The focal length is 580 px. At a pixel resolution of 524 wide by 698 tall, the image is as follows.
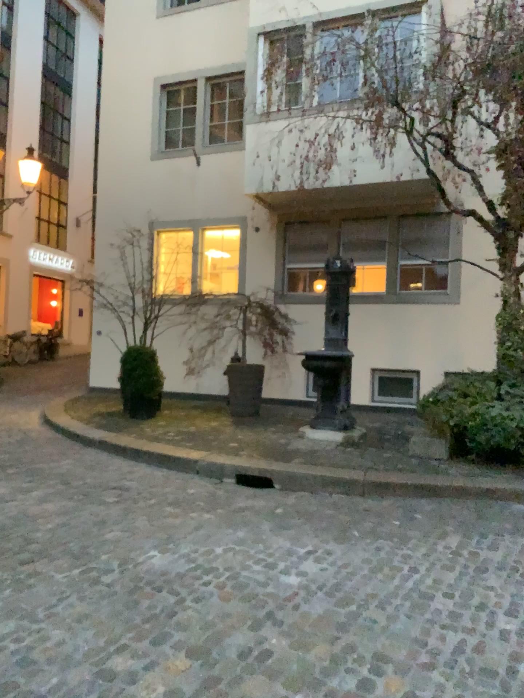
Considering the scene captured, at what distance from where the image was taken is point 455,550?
142 inches

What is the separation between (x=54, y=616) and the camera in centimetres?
263

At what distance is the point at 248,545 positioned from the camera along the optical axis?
3.59 meters

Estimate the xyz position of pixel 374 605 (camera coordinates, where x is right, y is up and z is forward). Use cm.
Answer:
(55, -128, 284)

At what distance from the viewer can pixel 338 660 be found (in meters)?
2.36

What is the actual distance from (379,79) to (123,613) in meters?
4.14

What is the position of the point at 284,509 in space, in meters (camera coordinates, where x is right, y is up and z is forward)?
(0.17, -1.28, 4.43)

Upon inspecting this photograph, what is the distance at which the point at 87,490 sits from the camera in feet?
15.2

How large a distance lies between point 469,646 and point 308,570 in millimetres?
983

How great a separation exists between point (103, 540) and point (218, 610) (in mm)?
1143

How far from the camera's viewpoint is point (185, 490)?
4.83 meters

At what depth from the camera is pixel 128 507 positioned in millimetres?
4254

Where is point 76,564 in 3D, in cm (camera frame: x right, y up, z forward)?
(-101, -123, 321)

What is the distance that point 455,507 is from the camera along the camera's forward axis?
463 cm

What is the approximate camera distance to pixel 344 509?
4492 millimetres
